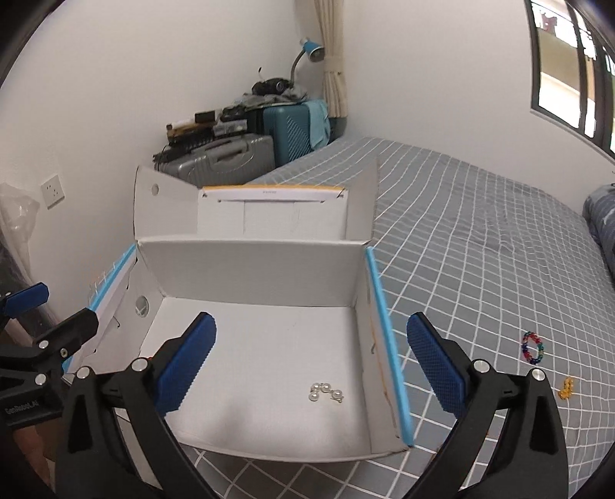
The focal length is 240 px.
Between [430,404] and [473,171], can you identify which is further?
[473,171]

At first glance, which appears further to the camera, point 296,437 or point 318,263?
point 318,263

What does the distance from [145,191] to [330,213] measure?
0.373 m

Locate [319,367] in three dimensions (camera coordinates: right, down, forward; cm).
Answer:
(0.7, 15.1, 27.9)

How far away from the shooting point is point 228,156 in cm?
75.8

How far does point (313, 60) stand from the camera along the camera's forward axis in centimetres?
93.5

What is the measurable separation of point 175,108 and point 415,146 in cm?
111.8

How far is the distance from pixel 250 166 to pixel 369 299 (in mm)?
761

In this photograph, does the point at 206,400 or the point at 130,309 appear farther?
the point at 130,309

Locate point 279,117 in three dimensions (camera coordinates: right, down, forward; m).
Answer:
(-0.146, -0.551, 0.865)

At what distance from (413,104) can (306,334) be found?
3.770ft

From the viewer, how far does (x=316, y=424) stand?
0.711 feet

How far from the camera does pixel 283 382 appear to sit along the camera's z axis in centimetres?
26.0

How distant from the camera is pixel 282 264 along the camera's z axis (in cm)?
30.8

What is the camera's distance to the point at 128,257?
0.262m

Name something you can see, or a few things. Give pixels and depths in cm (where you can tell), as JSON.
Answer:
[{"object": "grey checked bed", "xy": [481, 238], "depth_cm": 54.4}, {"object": "multicoloured bracelet", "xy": [532, 348]}, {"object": "pearl earrings", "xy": [325, 387], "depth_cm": 25.4}, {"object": "blue lamp", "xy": [310, 48], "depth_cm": 88.2}]

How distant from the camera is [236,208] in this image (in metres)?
0.508

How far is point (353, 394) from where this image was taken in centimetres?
24.7
